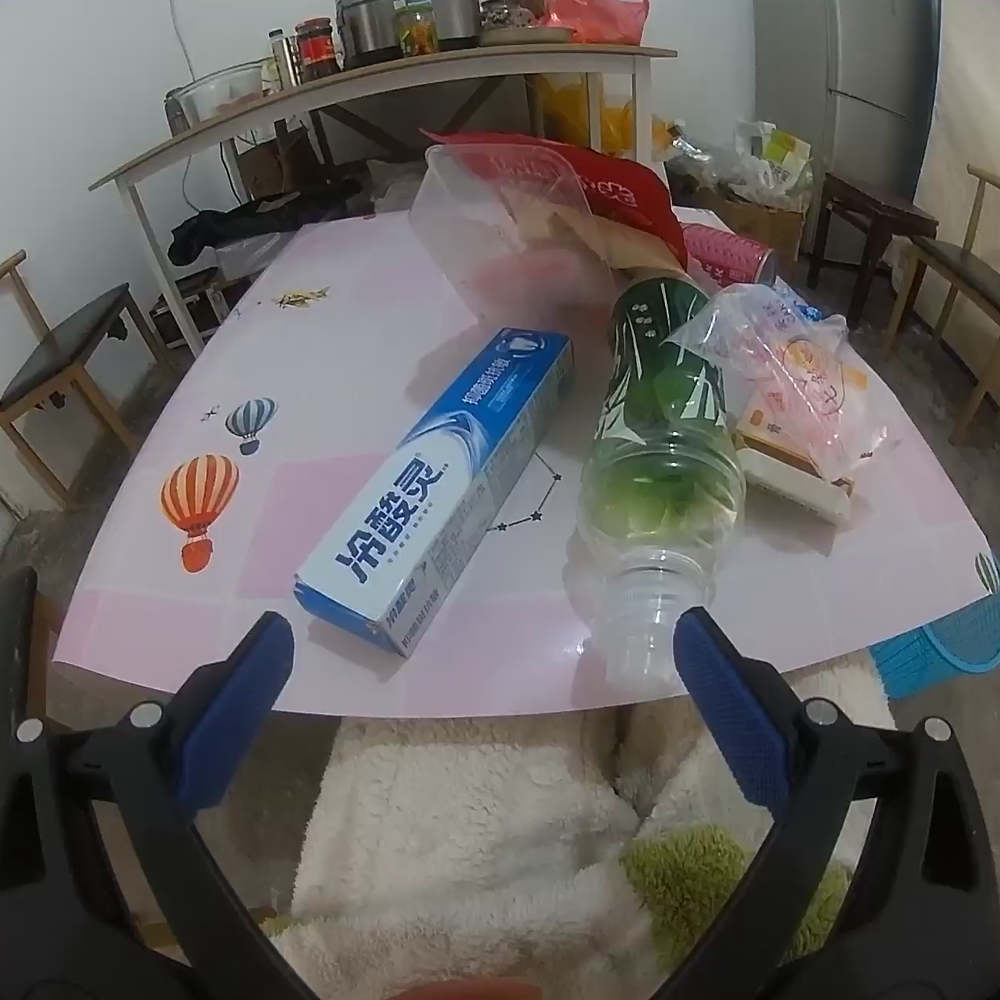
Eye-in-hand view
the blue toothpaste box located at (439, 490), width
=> roughly 2.2 inches
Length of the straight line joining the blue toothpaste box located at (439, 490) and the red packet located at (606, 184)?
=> roughly 6.8 inches
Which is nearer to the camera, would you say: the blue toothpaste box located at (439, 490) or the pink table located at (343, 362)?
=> the blue toothpaste box
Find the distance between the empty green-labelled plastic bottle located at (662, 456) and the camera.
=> roughly 7.2 inches
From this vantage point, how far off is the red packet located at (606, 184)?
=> roughly 7.9 inches
